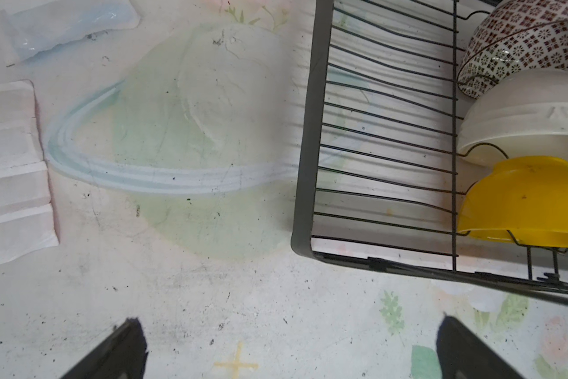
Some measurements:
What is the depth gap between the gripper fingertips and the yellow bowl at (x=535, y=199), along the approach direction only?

11.9cm

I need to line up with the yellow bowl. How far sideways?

17.7cm to the right

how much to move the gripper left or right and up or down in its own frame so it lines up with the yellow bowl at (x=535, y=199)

17.7cm to the right, 2.9cm down

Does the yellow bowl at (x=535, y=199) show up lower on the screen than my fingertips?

no

